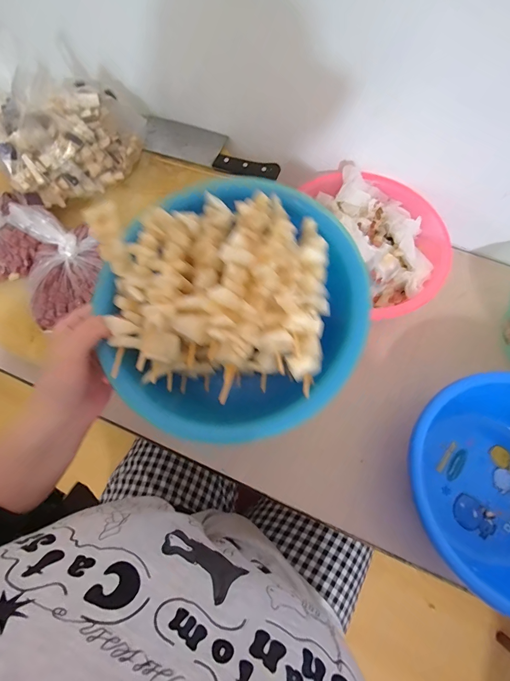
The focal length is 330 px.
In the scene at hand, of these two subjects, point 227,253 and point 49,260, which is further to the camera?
point 49,260

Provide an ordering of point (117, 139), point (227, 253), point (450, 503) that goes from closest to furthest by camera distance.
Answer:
point (227, 253)
point (450, 503)
point (117, 139)

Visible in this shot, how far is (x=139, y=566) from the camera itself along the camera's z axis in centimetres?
22.4

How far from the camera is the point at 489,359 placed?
43.7cm

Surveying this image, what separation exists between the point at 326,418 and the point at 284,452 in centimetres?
7.0

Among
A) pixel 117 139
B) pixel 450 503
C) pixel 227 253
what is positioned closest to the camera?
pixel 227 253

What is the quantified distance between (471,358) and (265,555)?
0.388m

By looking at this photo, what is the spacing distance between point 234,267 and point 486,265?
1.513 ft

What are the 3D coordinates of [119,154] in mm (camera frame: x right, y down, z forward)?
(-188, -258, 460)

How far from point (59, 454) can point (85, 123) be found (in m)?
0.394

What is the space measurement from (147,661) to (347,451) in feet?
0.962

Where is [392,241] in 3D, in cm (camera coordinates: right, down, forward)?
(18.7, -13.5, 45.2)

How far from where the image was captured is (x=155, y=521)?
0.274m

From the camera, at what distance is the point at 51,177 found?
16.71 inches

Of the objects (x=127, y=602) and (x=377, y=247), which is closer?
(x=127, y=602)

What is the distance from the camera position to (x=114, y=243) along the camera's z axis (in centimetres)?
26.7

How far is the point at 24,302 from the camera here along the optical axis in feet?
1.312

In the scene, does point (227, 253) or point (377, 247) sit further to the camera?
point (377, 247)

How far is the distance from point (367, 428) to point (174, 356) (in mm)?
271

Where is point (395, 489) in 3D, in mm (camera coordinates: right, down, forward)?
(164, 175, 390)

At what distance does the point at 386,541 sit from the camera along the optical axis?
1.206ft

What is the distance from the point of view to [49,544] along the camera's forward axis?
8.74 inches

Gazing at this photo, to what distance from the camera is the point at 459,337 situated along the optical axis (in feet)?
1.508
